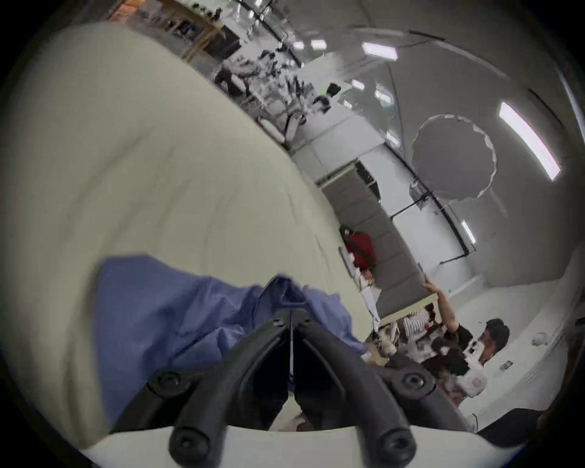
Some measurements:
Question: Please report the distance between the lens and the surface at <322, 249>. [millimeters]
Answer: ~586 millimeters

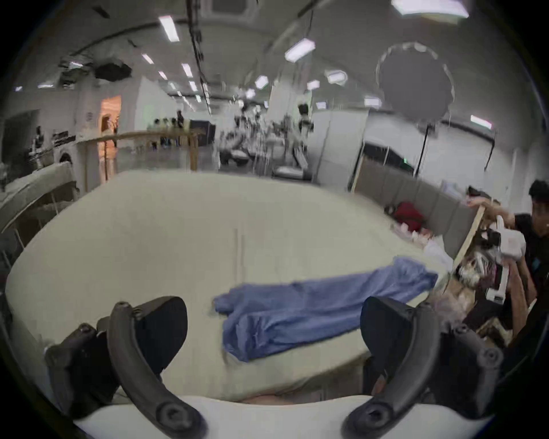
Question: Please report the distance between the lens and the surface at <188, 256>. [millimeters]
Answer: ~342 millimeters

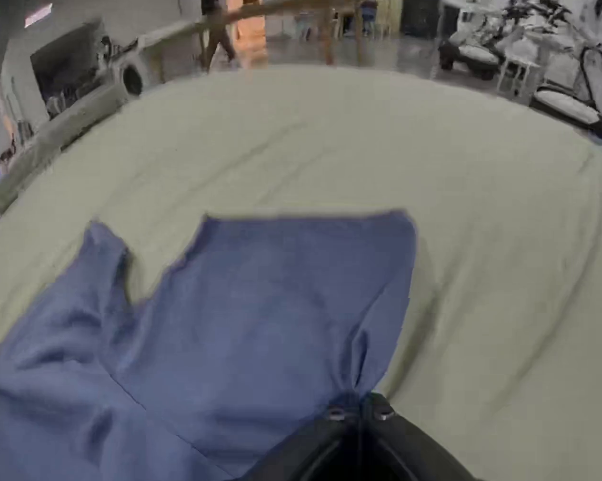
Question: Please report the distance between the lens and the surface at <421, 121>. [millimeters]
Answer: ~339 millimeters

